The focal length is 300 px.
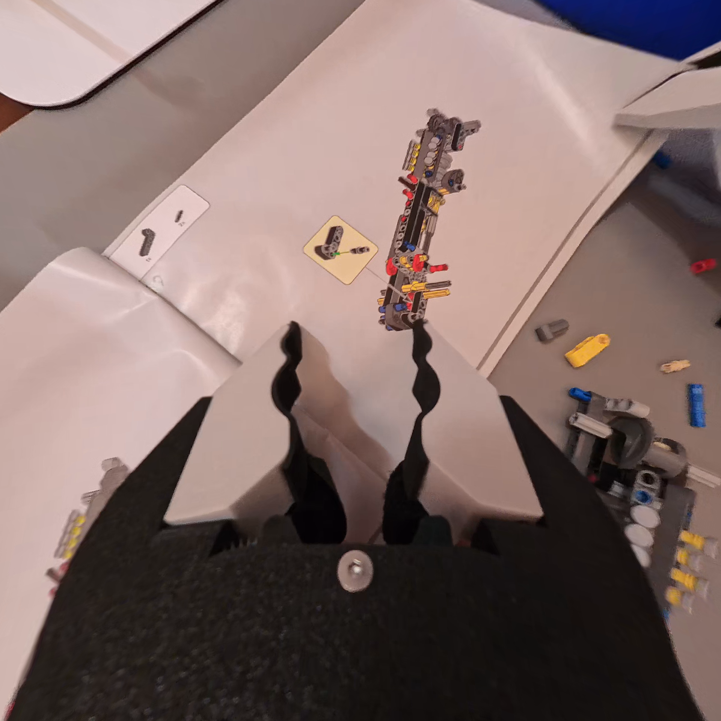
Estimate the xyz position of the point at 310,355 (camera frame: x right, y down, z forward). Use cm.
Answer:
(-2.5, -0.3, 15.3)

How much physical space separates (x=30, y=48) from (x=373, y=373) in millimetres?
253

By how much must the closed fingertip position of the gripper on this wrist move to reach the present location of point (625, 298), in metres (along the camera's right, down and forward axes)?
(0.157, -0.022, 0.026)

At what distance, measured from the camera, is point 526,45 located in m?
0.20

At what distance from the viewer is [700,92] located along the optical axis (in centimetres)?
13.3

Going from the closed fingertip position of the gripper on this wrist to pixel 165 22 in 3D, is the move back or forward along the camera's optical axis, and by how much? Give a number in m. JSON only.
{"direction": "forward", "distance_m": 0.019}

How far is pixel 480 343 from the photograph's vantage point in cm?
16.4

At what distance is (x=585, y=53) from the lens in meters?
0.20

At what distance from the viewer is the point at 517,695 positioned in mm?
38

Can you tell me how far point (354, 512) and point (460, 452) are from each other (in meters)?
0.09

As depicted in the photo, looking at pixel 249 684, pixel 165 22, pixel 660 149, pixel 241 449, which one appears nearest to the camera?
pixel 249 684

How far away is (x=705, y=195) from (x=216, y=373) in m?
0.31

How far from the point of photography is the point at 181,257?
153mm

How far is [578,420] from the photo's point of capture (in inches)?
5.93

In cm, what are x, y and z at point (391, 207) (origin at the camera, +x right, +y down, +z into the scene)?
(1.7, -8.6, 16.9)

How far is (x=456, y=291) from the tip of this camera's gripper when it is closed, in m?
0.06

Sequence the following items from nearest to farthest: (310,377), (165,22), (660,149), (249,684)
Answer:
(249,684) → (310,377) → (165,22) → (660,149)

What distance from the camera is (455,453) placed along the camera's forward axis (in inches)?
2.95

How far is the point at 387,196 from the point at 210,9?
0.16m

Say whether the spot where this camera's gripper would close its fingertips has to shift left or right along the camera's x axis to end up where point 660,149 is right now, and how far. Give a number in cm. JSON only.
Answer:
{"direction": "right", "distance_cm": 19.5}

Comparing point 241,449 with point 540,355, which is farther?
point 540,355

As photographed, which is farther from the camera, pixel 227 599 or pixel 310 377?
pixel 310 377

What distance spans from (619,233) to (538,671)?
0.23m

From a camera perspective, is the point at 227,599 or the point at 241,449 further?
the point at 241,449

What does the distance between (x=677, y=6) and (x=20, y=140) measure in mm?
368

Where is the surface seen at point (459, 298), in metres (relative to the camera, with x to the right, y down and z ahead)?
(0.054, -0.034, 0.166)

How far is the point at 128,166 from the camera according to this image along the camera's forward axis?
0.16 m
